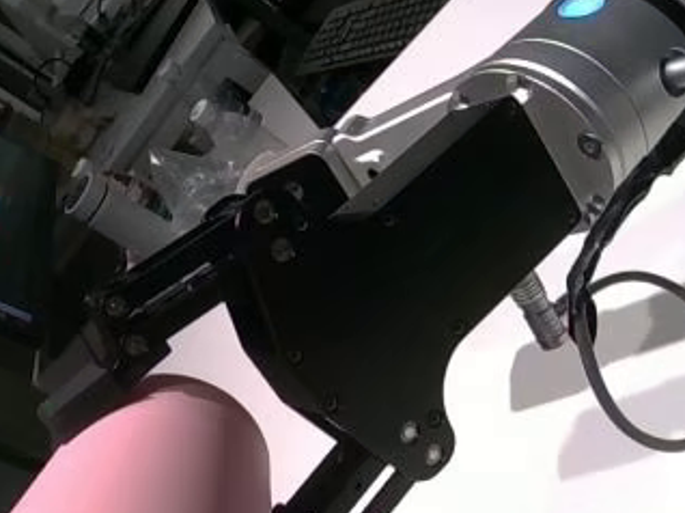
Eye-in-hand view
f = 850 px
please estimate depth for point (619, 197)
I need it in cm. 21.1
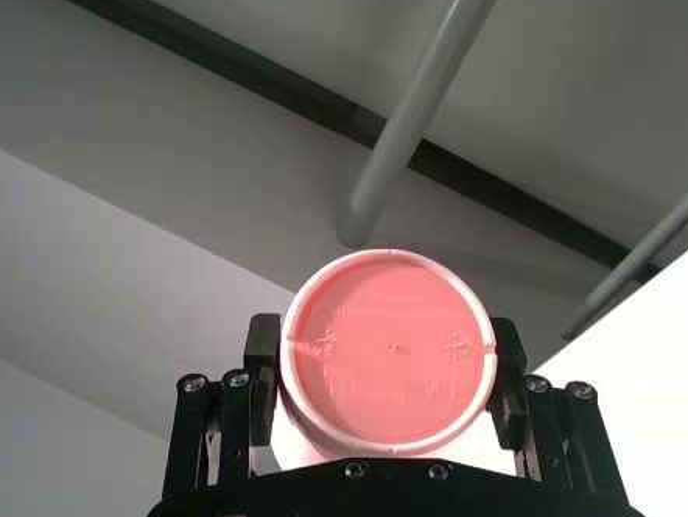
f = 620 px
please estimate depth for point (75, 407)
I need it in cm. 118.3
